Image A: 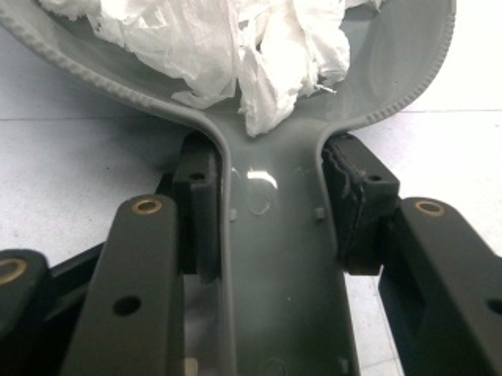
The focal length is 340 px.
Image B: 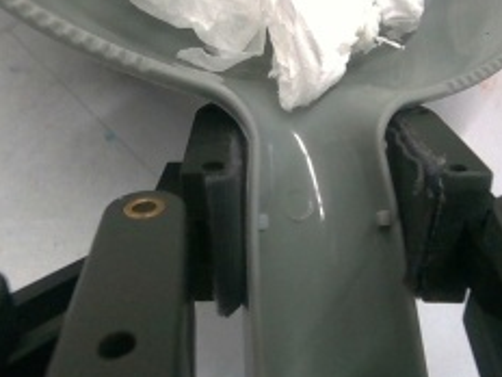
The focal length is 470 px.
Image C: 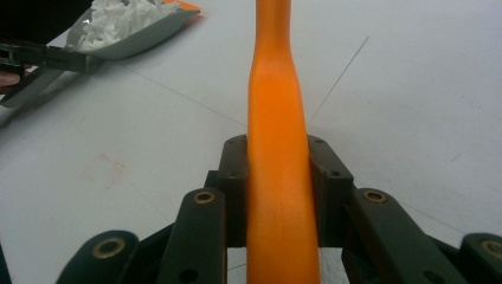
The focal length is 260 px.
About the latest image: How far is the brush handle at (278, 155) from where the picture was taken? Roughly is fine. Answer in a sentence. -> It's 9 cm away.
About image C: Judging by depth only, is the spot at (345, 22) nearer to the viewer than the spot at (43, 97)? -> yes
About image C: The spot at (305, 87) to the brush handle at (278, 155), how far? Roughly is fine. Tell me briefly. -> Straight line: 14 cm.
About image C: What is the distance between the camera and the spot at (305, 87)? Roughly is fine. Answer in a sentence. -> That's 21 cm.
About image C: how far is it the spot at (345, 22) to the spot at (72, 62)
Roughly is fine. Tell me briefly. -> roughly 32 cm
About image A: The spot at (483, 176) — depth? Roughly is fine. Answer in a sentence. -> The spot at (483, 176) sits about 15 cm away.
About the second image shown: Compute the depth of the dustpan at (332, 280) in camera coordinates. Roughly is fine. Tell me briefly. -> Close to 8 cm.
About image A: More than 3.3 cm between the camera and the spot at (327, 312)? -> yes
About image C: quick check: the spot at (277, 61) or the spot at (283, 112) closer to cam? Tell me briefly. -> The spot at (283, 112), it seems.
